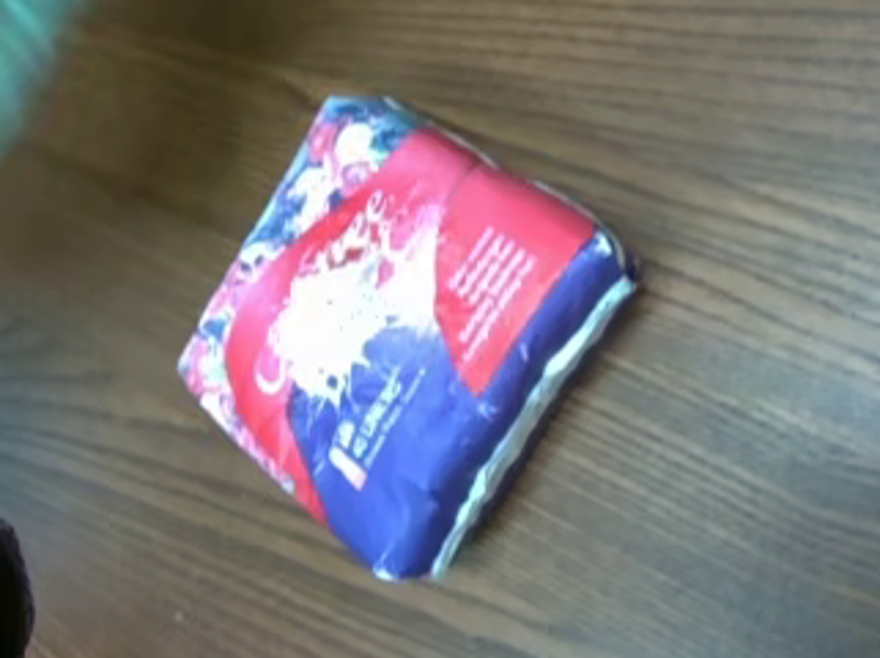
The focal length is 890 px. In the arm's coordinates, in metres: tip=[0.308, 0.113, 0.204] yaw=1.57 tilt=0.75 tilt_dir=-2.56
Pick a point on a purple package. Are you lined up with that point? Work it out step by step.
Purple package: at (426, 289)
Spot straight below the gripper: (765, 464)
Offset right in the picture ≈ -0.092 m
Offset up in the picture ≈ 0.054 m
Picture right, in the arm's axes = (cos(yaw), sin(yaw)) = (cos(1.57), sin(1.57)) = (0.001, 1.000)
Picture up, in the arm's axes = (-sin(yaw), cos(yaw)) = (-1.000, 0.001)
Move = offset right × picture right + offset up × picture up = -0.092 × (0.001, 1.000) + 0.054 × (-1.000, 0.001) = (-0.054, -0.092) m
Goal = tip + move = (0.308, 0.113) + (-0.054, -0.092) = (0.254, 0.021) m
Distance to move = √((-0.054)² + (-0.092)²) = 0.107 m
Lined up (within 0.02 m)? 0.107 ≥ 0.02, so no
